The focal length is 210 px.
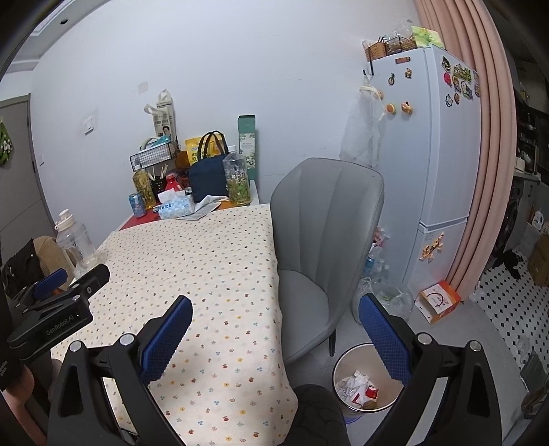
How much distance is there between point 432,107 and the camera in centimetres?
56.9

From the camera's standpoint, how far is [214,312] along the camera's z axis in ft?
1.214

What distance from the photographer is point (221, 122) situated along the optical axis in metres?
1.003

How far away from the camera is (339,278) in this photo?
62.6cm

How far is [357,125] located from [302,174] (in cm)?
60.4

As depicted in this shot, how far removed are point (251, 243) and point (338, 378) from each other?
60.4 centimetres

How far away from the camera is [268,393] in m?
0.232

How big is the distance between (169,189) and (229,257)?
51.7 cm

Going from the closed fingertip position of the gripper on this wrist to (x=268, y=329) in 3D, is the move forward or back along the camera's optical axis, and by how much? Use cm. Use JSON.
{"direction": "forward", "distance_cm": 20.4}

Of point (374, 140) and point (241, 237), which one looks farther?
point (374, 140)

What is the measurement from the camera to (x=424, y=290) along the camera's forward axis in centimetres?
104.6

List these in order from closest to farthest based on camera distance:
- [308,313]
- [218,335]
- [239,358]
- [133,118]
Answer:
[239,358] → [218,335] → [308,313] → [133,118]

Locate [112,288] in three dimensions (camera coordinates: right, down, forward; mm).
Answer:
(-436, 143, 433)

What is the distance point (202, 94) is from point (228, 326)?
1.125m

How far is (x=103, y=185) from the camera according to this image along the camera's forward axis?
1042 millimetres

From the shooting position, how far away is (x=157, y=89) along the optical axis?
0.838 m

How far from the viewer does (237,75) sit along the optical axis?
2.889 feet

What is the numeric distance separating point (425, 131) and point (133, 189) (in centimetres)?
161.7

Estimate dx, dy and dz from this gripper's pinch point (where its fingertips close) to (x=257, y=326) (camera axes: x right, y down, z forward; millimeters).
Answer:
(-29, 119, 208)

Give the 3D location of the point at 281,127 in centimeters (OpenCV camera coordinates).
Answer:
(4.0, -59.6, 105.6)

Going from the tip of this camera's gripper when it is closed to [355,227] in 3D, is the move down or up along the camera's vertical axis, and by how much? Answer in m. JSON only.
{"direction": "up", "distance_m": 0.057}

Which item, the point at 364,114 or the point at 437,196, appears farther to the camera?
the point at 364,114

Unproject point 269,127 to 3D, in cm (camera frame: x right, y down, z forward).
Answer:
(-2.6, -59.2, 104.9)

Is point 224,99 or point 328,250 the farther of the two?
point 224,99

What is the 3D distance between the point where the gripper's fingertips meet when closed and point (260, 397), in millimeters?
210

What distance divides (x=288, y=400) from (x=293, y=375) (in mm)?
765

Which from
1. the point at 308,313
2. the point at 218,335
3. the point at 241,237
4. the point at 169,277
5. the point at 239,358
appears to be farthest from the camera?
the point at 308,313
